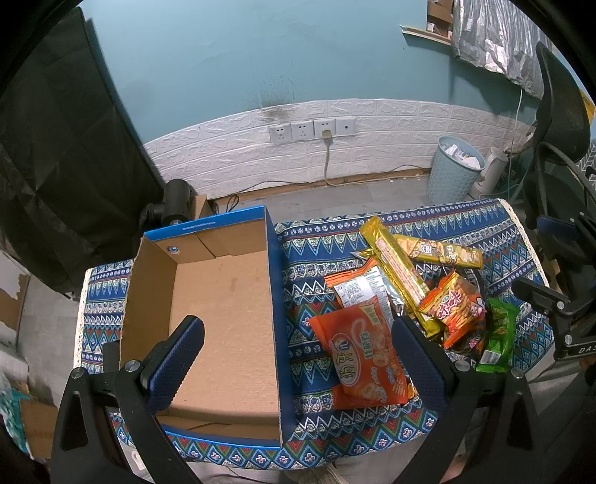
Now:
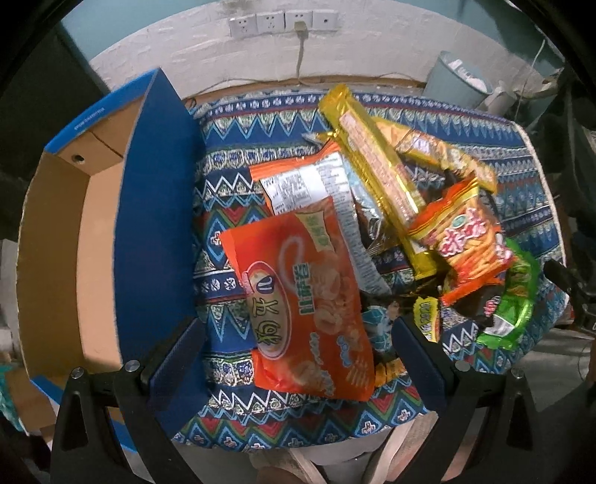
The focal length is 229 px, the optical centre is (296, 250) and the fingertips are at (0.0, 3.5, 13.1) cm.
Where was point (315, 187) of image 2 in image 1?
[366, 290]
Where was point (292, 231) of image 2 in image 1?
[357, 315]
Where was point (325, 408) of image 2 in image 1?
[377, 422]
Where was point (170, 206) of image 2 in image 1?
[279, 303]
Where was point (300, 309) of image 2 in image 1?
[365, 356]
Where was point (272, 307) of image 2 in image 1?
[348, 357]
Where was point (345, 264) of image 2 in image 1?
[386, 330]
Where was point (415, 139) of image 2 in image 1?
[422, 245]
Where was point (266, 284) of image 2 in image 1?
[345, 345]
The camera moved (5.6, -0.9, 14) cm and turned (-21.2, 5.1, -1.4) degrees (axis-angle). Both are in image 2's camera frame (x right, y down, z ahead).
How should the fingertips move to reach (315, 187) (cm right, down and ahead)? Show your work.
Same point in image 1: (366, 290)
Lens distortion: too large to triangulate
Depth ≈ 18.0 cm
Right of the camera = (x - centre x) × depth / focal length = (315 - 296) × 18.0 / 229 = 1.5 cm
Down from the camera = (y - centre y) × depth / focal length = (187 - 250) × 18.0 / 229 = -5.0 cm
Offset = (right, down, depth) - fingertips = (1.5, -5.0, 18.0) - (0.0, 3.5, 13.1) = (1.5, -8.5, 4.9) cm
Between the fingers? no
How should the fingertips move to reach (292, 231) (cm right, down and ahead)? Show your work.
Same point in image 1: (357, 315)
Lens distortion: too large to triangulate
Depth ≈ 16.2 cm
Right of the camera = (x - centre x) × depth / focal length = (292 - 296) × 16.2 / 229 = -0.3 cm
Down from the camera = (y - centre y) × depth / focal length = (231 - 250) × 16.2 / 229 = -1.3 cm
Offset = (right, down, depth) - fingertips = (-0.3, -1.3, 16.2) - (0.0, 3.5, 13.1) = (-0.3, -4.8, 3.1) cm
Between the fingers? no
